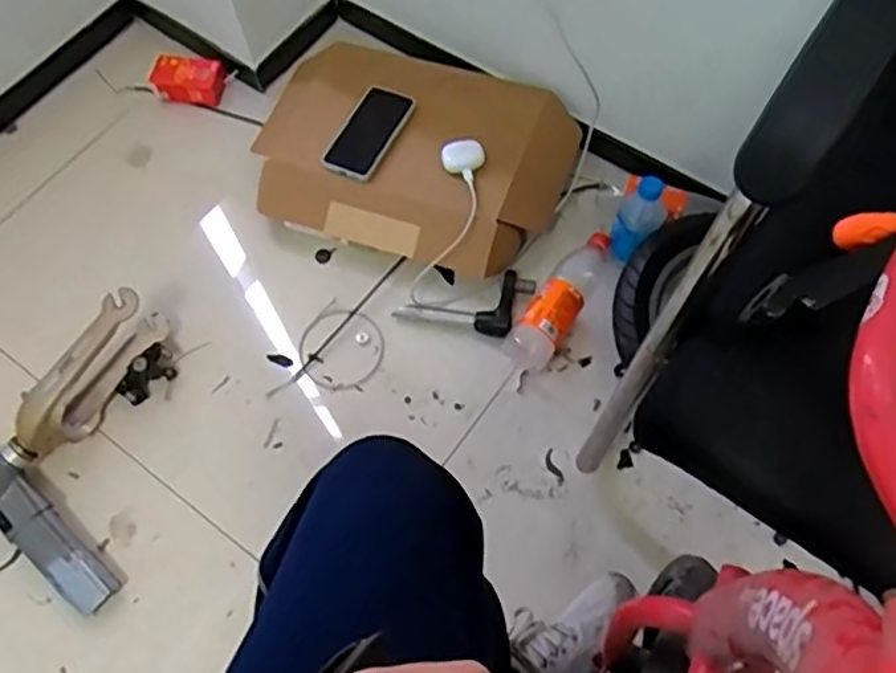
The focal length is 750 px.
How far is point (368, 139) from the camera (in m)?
1.113
